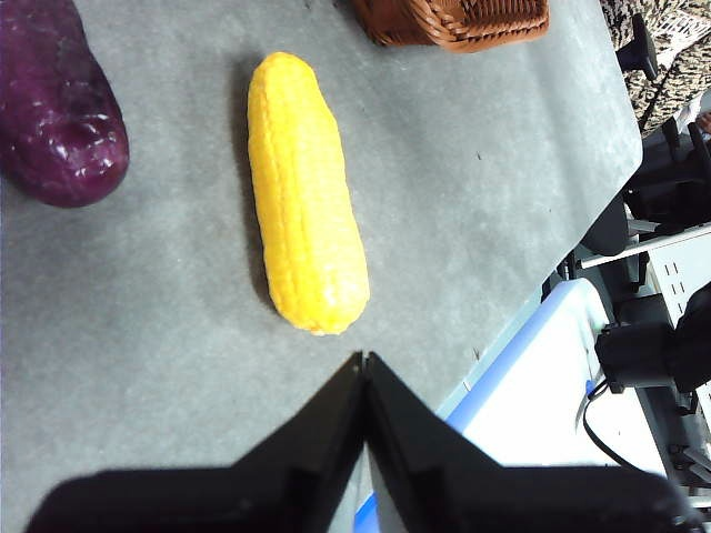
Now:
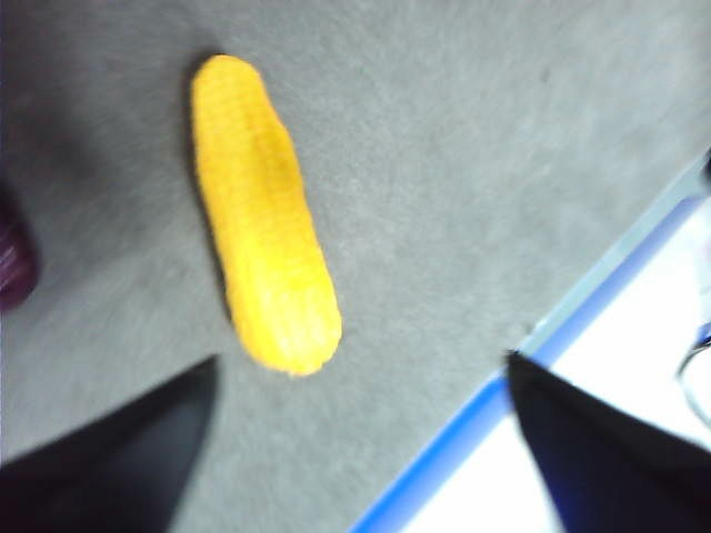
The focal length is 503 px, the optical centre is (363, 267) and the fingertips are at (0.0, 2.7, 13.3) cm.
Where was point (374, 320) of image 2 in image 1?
[367, 317]
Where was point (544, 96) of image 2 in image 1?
[479, 170]
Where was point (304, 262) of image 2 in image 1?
[347, 224]
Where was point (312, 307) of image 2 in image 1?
[352, 263]
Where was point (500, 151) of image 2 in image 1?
[453, 202]
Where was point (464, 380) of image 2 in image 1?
[434, 390]
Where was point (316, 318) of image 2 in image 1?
[353, 274]
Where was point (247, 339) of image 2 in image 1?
[289, 286]
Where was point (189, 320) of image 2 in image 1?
[221, 276]
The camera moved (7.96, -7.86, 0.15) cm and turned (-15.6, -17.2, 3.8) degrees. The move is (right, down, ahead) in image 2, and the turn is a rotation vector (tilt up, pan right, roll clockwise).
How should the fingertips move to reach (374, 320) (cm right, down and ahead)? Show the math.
Same point in image 1: (367, 317)
Lens distortion: small
With the camera's turn undone = (367, 317) rotated by (15.6, 17.2, -3.8) degrees = (524, 171)
Disparity in x = 524 − 374 = 150 px
Pixels from centre = 524 − 363 = 161 px
Depth = (focal length × move right − pixels from centre × move ahead) / disparity = (503 × 7.96 − 161 × 0.15) / 150 = (4003.88 − 24.15) / 150 = 3979.73 / 150 = 26.5 cm
Right of the camera = (x − centre x) × depth / focal length = (374 − 363) × 26.5 / 503 = 0.6 cm
Down from the camera = (y − centre y) × depth / focal length = (320 − 267) × 26.5 / 503 = 2.8 cm
From the fingertips = (right, down, depth) − fingertips = (0.6, 2.8, 26.5) − (0.0, 2.7, 13.3) = (0.6, 0.1, 13.2) cm
Would the fingertips close on that exact spot? no
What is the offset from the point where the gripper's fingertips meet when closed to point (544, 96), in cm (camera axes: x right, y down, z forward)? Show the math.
Same point in image 1: (479, 170)
Lens distortion: small
With the camera's turn undone = (479, 170) rotated by (15.6, 17.2, -3.8) degrees = (666, -25)
Disparity in x = 666 − 544 = 122 px
Pixels from centre = 666 − 363 = 303 px
Depth = (focal length × move right − pixels from centre × move ahead) / disparity = (503 × 7.96 − 303 × 0.15) / 122 = (4003.88 − 45.45) / 122 = 3958.43 / 122 = 32.4 cm
Right of the camera = (x − centre x) × depth / focal length = (544 − 363) × 32.4 / 503 = 11.7 cm
Down from the camera = (y − centre y) × depth / focal length = (96 − 267) × 32.4 / 503 = -11.0 cm
From the fingertips = (right, down, depth) − fingertips = (11.7, -11.0, 32.4) − (0.0, 2.7, 13.3) = (11.7, -13.7, 19.1) cm
Would the fingertips close on that exact spot? no
